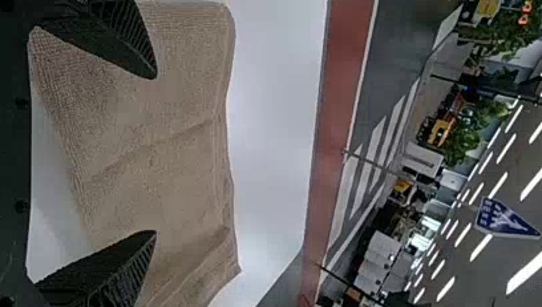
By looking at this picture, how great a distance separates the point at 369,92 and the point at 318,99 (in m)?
3.092

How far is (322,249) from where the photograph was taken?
4.375 meters

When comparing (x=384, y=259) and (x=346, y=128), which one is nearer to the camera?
(x=346, y=128)

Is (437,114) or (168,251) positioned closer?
(168,251)

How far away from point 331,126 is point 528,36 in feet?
24.244

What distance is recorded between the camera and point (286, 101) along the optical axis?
1.534 feet

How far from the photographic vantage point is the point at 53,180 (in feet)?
0.749

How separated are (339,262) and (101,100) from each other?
6341 millimetres

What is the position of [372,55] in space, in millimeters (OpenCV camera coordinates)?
(1075, -1040, 3025)

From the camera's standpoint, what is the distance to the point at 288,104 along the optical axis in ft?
1.568

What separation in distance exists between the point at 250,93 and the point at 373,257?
751.6 centimetres

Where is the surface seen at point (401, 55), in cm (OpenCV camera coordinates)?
(176.6, -132.8, 385.2)

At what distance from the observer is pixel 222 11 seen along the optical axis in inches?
11.13

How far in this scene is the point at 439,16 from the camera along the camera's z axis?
4.736m

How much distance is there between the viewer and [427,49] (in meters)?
4.880

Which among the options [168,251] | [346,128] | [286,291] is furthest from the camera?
[286,291]

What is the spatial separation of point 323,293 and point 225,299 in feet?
19.116

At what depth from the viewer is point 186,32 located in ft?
0.861

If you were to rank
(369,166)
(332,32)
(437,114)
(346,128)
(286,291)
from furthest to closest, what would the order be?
(437,114)
(369,166)
(286,291)
(346,128)
(332,32)

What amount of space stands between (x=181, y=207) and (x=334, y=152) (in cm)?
294.4

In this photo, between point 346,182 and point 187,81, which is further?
point 346,182

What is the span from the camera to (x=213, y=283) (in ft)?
1.605

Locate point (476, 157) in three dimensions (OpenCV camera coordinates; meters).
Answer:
(5.467, 0.105, 7.559)
